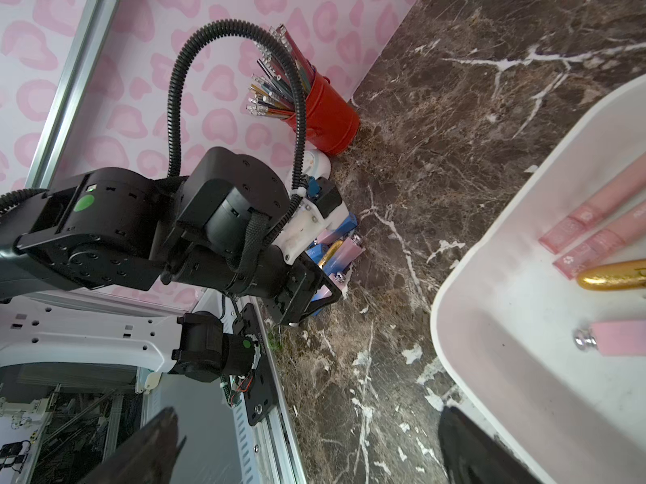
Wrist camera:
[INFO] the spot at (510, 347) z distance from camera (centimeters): 24.6
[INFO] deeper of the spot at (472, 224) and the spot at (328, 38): spot at (328, 38)
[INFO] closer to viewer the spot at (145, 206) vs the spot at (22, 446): spot at (145, 206)
